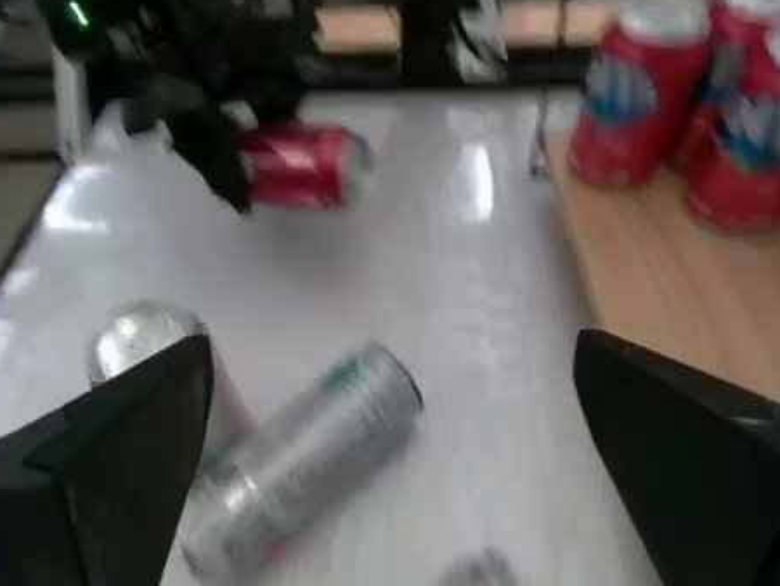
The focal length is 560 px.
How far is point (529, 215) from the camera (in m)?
0.479
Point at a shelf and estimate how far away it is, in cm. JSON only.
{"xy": [654, 292], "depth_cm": 36.2}
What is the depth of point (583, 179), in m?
0.430
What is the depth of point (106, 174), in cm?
57.2
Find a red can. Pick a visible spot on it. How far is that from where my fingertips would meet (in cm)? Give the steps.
Where the fingertips would meet: pixel (392, 367), depth ≈ 10.9 cm
Red can: pixel (304, 160), depth ≈ 35.0 cm
Ahead = object depth - fingertip depth = 35.0 - 10.9 = 24.1 cm
Right of the fingertips ≈ -3.2 cm
Down from the fingertips ≈ -8.8 cm
Straight-line distance = √(ahead² + right² + down²) = √(24.1² + (-3.2)² + (-8.8)²) = 25.9 cm
